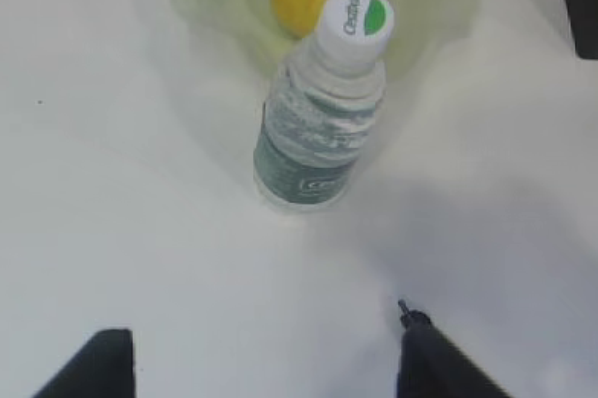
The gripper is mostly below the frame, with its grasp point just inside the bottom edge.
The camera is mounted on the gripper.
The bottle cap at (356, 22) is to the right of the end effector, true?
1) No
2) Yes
2)
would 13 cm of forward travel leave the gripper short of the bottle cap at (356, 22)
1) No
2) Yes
2)
